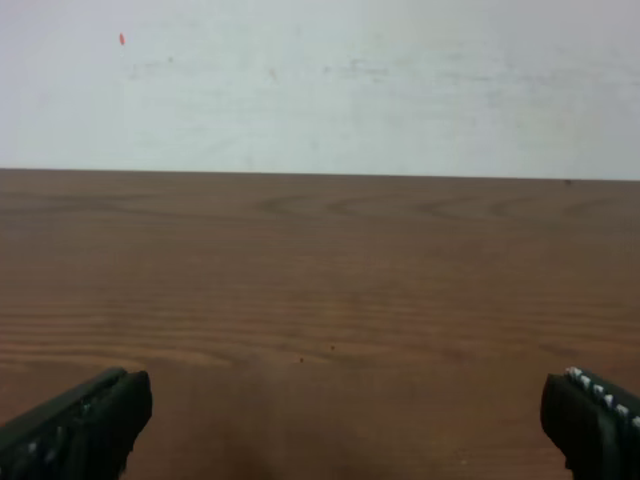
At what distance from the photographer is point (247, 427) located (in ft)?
0.886

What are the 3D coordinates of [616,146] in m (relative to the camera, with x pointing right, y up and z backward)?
(0.433, 0.137, -0.599)

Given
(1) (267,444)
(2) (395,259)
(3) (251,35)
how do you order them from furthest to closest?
1. (3) (251,35)
2. (2) (395,259)
3. (1) (267,444)

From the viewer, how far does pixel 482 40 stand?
1.735ft

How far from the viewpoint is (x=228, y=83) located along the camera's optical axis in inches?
21.70

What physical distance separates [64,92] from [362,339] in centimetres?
48.9

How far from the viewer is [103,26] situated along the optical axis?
0.521m

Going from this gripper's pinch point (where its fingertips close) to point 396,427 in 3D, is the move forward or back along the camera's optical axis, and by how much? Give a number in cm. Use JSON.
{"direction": "forward", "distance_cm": 17.6}

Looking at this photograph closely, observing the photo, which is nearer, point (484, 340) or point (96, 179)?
point (484, 340)

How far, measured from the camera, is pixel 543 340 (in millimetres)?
338

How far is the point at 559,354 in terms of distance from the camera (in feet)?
1.066

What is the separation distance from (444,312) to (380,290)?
6.0 centimetres

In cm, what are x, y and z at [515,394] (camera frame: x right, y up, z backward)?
(13.7, -10.8, -29.2)

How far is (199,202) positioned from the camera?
529mm

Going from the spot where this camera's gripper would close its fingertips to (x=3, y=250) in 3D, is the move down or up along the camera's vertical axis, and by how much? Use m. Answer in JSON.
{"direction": "up", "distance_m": 0.024}

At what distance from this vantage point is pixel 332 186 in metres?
0.577

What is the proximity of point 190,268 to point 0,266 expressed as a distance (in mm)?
168

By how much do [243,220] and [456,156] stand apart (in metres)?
0.314

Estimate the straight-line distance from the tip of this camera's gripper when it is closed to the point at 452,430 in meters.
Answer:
0.210

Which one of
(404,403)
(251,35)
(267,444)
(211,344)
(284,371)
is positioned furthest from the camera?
(251,35)

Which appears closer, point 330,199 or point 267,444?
point 267,444

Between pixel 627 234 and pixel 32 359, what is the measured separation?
0.600 meters

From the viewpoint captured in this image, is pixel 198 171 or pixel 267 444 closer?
pixel 267 444

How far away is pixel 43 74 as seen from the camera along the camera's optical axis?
0.547m

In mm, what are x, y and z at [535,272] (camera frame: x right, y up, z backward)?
(215, -33, -418)

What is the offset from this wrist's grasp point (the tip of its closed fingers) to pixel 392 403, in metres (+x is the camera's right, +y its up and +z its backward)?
(0.043, -0.075, -0.191)

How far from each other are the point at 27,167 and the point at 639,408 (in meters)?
0.706
